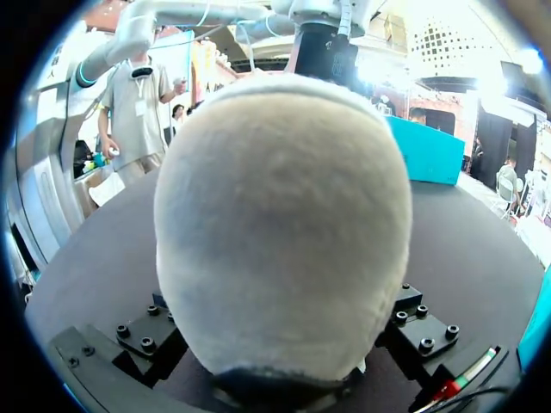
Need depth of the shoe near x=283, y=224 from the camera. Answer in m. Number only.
0.038
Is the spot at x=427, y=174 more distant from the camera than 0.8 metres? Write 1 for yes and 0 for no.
0
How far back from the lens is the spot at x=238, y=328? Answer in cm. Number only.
3.8
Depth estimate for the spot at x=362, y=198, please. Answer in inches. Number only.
1.5
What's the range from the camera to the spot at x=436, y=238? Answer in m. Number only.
0.173
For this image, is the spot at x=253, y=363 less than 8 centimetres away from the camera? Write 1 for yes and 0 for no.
1
